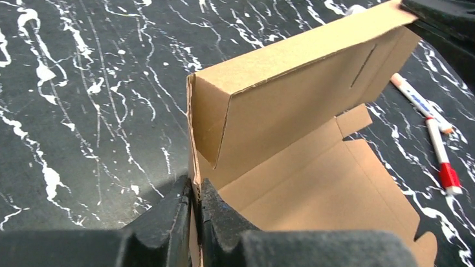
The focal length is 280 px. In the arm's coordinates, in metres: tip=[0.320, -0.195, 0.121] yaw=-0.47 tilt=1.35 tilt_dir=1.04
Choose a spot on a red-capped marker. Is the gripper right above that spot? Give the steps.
Red-capped marker: at (450, 183)
Spot straight below the gripper: (161, 223)
Offset right in the image ≈ 0.356 m
Offset up in the image ≈ 0.068 m
Image right, in the arm's axes = (cos(yaw), sin(yaw)) = (cos(-0.47), sin(-0.47)) = (0.892, -0.453)
Image up, in the arm's axes = (-sin(yaw), cos(yaw)) = (0.453, 0.892)
Move = offset right × image right + offset up × image up = 0.356 × (0.892, -0.453) + 0.068 × (0.453, 0.892) = (0.348, -0.101) m
New position = tip + move = (0.320, -0.195) + (0.348, -0.101) = (0.668, -0.296) m
Length of the move = √(0.348² + (-0.101)²) = 0.362 m
Lined up (within 0.02 m)? 0.362 ≥ 0.02, so no
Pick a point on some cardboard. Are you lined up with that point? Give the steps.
Cardboard: at (303, 180)
Spot straight below the gripper: (161, 223)
Offset right in the image ≈ 0.145 m
Offset up in the image ≈ 0.052 m
Image right, in the arm's axes = (cos(yaw), sin(yaw)) = (cos(-0.47), sin(-0.47)) = (0.892, -0.453)
Image up, in the arm's axes = (-sin(yaw), cos(yaw)) = (0.453, 0.892)
Move = offset right × image right + offset up × image up = 0.145 × (0.892, -0.453) + 0.052 × (0.453, 0.892) = (0.153, -0.019) m
New position = tip + move = (0.320, -0.195) + (0.153, -0.019) = (0.473, -0.214) m
Length of the move = √(0.153² + (-0.019)²) = 0.154 m
Lined up (within 0.02 m)? 0.154 ≥ 0.02, so no
